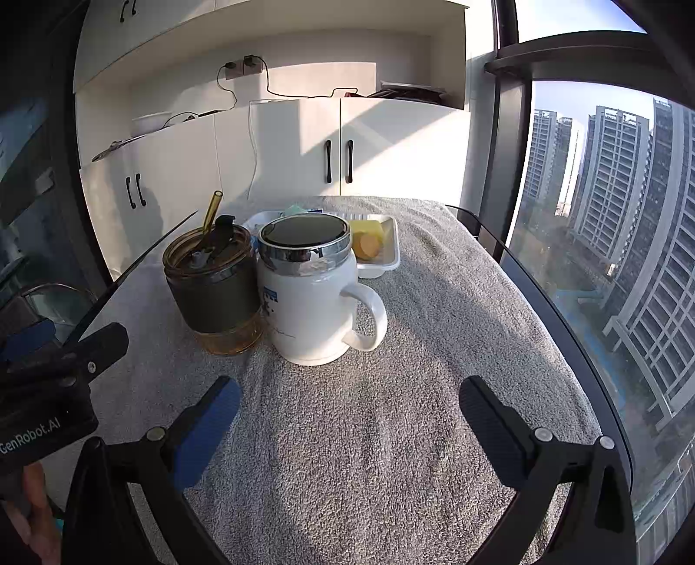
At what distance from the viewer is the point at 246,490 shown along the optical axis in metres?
0.149

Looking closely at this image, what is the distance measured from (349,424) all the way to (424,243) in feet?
1.156

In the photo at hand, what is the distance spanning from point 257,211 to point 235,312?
46.2 cm

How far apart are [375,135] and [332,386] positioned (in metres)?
0.697

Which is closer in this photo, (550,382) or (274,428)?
(274,428)

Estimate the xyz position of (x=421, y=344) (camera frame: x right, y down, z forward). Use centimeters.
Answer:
(7.7, 4.4, 26.9)

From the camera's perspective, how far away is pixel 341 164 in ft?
2.315

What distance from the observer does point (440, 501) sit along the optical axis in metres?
0.144

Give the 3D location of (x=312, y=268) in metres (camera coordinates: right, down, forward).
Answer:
(-0.026, -0.024, 0.190)

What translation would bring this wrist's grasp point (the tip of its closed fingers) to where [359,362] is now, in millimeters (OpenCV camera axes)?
(9, 21, 119)

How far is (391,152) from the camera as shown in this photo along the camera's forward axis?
679mm

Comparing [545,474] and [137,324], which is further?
[137,324]

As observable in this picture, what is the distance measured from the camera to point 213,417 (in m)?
0.081

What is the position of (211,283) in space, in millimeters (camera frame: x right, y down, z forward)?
(-109, -15, 192)

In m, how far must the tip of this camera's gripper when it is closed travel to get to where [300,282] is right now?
0.088

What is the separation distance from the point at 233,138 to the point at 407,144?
51.8cm

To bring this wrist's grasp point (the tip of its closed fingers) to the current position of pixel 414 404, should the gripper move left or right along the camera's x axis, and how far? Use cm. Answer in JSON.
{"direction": "right", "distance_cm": 5.6}

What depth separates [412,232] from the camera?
0.491 meters

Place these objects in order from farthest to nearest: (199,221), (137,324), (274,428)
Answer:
1. (199,221)
2. (137,324)
3. (274,428)

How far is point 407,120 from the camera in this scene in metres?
0.616

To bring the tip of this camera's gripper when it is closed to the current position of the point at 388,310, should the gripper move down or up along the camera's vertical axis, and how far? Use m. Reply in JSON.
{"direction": "up", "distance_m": 0.026}

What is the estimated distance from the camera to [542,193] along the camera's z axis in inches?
26.02

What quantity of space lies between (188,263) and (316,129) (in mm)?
634

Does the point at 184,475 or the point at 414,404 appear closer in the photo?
the point at 184,475

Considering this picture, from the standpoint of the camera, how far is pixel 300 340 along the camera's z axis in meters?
0.222

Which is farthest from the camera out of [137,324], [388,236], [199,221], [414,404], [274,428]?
[199,221]

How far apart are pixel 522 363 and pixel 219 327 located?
31.0cm
